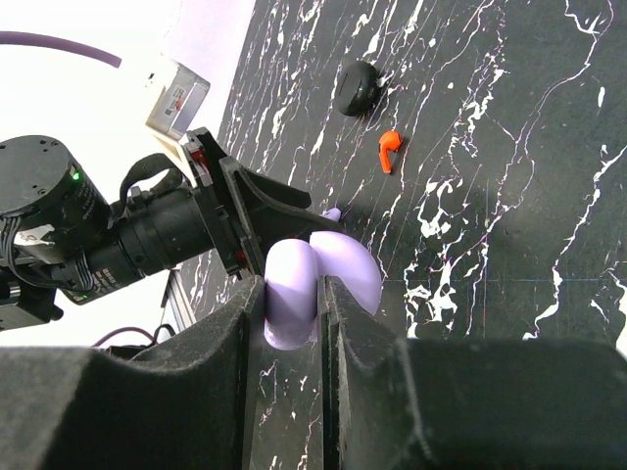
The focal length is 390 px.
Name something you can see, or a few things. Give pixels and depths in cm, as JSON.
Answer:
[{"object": "lilac charging case", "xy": [353, 269], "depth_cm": 16.1}]

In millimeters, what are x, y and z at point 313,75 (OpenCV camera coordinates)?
(0, -191, 451)

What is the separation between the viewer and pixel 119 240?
247 mm

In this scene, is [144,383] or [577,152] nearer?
[144,383]

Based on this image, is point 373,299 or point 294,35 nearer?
point 373,299

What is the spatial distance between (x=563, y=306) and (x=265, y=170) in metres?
0.40

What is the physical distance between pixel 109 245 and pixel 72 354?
240mm

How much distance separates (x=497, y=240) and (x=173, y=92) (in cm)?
21.2

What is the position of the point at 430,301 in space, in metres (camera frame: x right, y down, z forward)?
(0.078, 0.042, 0.257)

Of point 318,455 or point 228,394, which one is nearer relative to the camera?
point 228,394

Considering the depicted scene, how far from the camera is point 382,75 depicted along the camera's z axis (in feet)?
1.12

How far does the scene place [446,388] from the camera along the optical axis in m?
0.03

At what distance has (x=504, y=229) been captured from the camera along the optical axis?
222 mm

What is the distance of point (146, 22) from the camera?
0.64 m

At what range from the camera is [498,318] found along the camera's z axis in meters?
0.21

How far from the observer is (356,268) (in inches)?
6.37

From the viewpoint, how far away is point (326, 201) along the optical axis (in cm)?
38.1

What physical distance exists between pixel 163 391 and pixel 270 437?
0.40 meters
